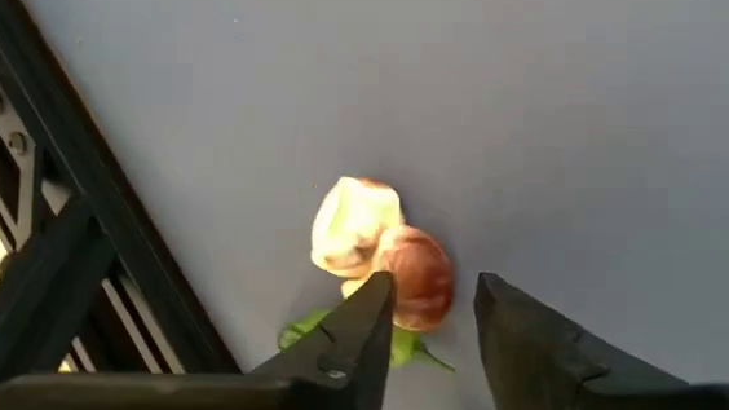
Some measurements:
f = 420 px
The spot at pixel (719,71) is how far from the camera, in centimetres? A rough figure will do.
9 centimetres
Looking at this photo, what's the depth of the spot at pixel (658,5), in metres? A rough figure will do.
0.09 metres
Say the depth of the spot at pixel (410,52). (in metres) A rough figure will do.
0.12 metres
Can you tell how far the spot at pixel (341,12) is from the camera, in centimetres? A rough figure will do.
13 centimetres
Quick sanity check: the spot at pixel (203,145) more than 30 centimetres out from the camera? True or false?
False
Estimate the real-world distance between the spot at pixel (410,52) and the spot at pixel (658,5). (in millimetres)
62 millimetres
